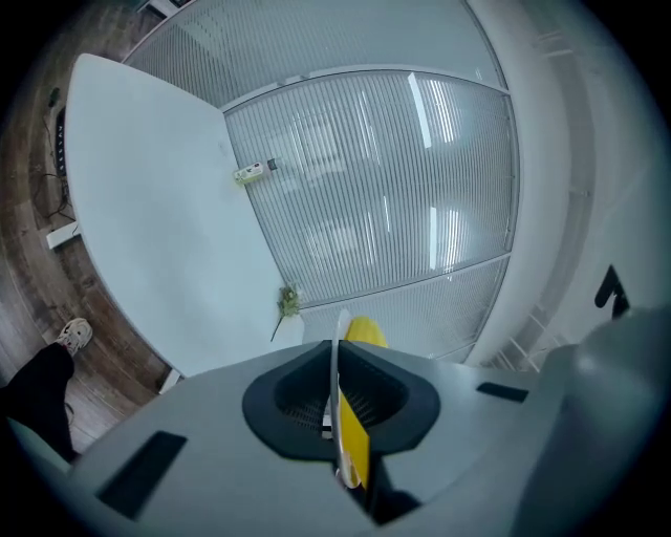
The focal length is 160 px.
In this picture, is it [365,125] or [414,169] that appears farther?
[414,169]

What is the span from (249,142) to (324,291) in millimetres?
827

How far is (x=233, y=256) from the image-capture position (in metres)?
0.461

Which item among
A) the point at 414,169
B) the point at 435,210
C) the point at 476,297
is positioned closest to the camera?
the point at 414,169

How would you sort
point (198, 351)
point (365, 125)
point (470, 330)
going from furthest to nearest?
point (470, 330)
point (365, 125)
point (198, 351)

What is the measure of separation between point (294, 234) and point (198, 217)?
1.423 feet

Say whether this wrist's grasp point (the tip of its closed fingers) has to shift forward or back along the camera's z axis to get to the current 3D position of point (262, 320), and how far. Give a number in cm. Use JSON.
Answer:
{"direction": "forward", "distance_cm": 43.7}

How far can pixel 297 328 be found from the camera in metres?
0.846

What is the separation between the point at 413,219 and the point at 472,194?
1.317 ft

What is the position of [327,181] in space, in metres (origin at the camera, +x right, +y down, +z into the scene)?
(-0.037, -0.366, 0.631)

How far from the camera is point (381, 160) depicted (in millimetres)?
596

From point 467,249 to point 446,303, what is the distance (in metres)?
0.422

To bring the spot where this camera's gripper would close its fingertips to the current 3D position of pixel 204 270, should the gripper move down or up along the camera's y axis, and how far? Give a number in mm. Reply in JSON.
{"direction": "up", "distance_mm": 46}

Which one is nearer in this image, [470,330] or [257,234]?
[257,234]

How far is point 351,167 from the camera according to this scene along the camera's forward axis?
1.991 ft

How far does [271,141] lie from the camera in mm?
529

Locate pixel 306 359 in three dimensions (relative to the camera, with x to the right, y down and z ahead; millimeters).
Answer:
(-16, 51, 80)

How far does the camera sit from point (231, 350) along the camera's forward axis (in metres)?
0.350

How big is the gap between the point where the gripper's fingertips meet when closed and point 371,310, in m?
0.913

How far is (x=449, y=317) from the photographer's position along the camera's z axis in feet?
3.558

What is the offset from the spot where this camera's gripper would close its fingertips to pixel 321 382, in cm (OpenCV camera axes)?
(-1.8, 2.1, -2.1)

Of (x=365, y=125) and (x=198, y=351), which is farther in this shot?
(x=365, y=125)

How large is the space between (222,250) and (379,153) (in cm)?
70.1

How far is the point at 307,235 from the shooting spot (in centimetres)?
74.0

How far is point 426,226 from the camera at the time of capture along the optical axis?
74.2 cm

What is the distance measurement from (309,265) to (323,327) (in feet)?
1.530

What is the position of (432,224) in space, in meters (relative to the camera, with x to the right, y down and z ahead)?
(0.503, -0.221, 0.742)
